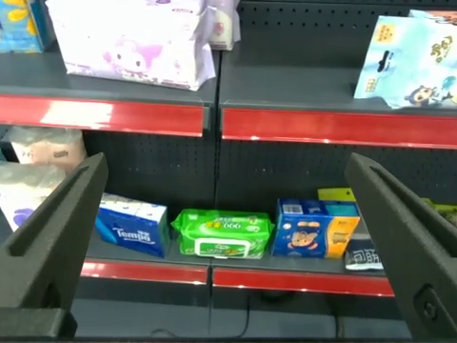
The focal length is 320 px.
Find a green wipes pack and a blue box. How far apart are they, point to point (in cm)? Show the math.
Green wipes pack: at (221, 233), depth: about 62.3 cm
Blue box: at (316, 223), depth: about 62.1 cm
Gap across the image: about 18.9 cm
Depth gap = 62.3 - 62.1 = 0.2 cm
Distance = sqrt(gap across the image^2 + depth gap^2) = sqrt(18.9^2 + 0.2^2) = 18.9 cm
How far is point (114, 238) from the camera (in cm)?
66.2
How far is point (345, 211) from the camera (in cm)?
62.0
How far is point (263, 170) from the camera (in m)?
0.799
